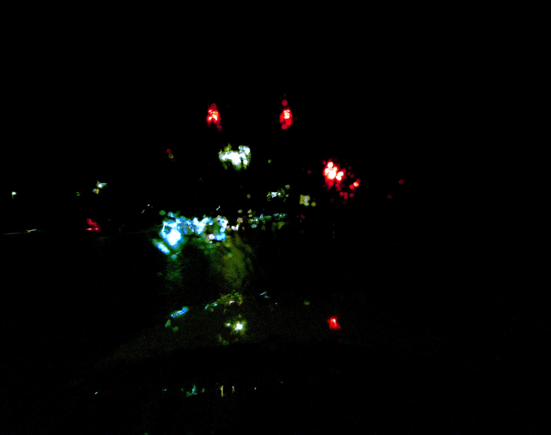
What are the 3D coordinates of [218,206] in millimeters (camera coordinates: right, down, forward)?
(-5841, -887, 19917)

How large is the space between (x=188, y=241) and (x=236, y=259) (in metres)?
13.2

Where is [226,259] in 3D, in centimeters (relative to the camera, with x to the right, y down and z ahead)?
(-195, 156, 761)

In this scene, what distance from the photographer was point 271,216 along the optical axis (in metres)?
70.8

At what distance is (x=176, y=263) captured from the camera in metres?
7.01

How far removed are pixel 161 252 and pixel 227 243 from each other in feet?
11.6

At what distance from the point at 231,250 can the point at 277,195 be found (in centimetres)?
6172

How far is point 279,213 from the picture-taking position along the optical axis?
7076cm

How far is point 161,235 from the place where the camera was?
80.9 ft

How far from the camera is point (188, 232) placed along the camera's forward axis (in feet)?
62.2

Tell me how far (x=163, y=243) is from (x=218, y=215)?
7.40 m

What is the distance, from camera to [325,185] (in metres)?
9.78

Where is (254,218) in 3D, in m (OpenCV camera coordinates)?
(-6.85, 0.47, 57.34)

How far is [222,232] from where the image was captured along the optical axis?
19.9 meters

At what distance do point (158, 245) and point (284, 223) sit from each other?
59993 millimetres

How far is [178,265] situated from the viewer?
6.61 m

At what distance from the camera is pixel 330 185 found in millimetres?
28506
